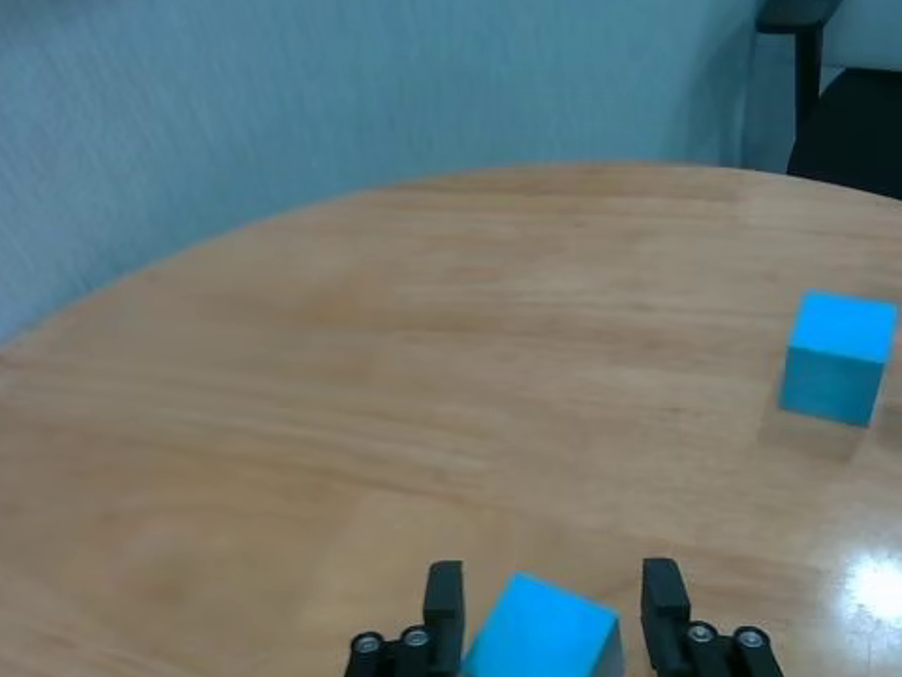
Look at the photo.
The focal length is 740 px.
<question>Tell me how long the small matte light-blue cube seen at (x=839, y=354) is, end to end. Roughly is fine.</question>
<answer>4 cm.</answer>
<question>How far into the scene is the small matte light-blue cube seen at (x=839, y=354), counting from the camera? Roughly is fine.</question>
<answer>23 cm.</answer>
